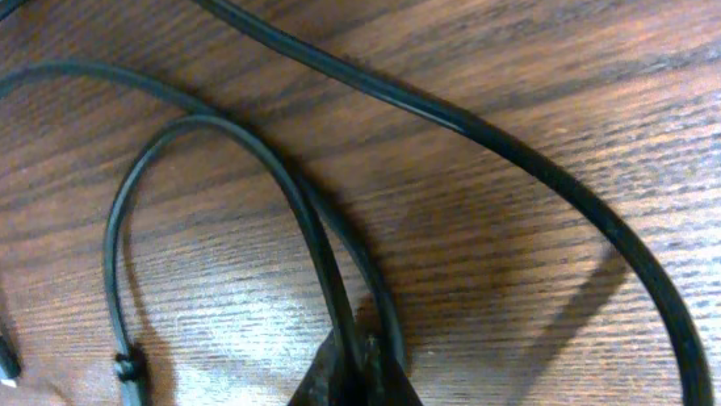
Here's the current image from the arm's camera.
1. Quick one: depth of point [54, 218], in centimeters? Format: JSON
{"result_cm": 13.6}
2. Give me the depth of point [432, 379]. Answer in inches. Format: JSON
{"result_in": 3.8}
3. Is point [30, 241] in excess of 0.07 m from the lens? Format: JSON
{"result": true}
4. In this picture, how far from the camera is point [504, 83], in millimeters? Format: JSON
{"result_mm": 69}
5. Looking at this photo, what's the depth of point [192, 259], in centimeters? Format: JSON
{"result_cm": 11.5}
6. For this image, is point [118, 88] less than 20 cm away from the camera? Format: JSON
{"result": true}
